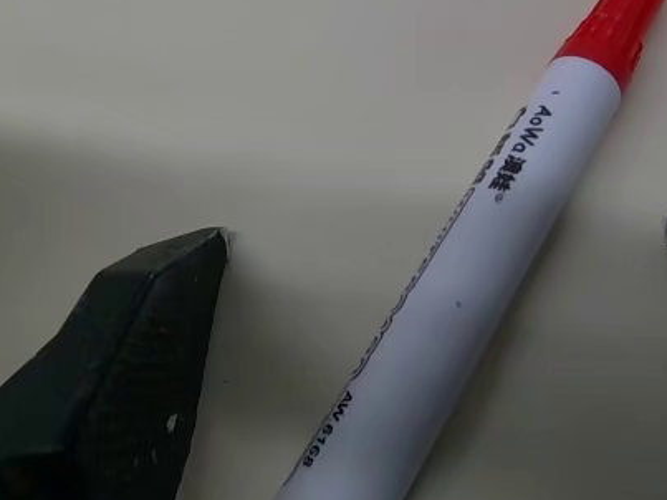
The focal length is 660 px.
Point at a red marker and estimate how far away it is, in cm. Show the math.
Pixel: (505, 225)
Opposite edges: (430, 252), (512, 298)
Size in pixels = √((512 - 430)² + (298 - 252)²) = 94 px
Actual size ≈ 1.3 cm
Distance = focal length × actual size / size in pixels = 660 × 1.3 / 94 = 9.1 cm
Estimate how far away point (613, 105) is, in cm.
10.5
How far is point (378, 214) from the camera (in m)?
0.105
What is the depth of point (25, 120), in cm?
11.8
